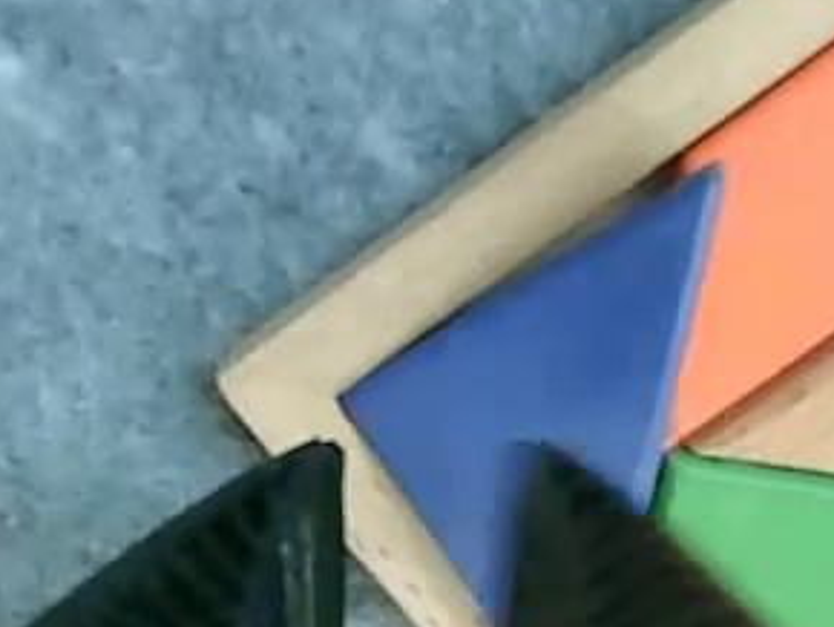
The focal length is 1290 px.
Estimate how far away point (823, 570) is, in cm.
14.6
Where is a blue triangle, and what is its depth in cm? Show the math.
Position in the image: (565, 355)
Edges: (520, 275), (658, 474)
Apparent size = √((658 - 520)² + (474 - 275)²) = 242 px
True size ≈ 2.7 cm
Distance = focal length · true size / apparent size = 1290 · 2.7 / 242 = 14.4 cm
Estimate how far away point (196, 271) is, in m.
0.145
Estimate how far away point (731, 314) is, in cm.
13.9
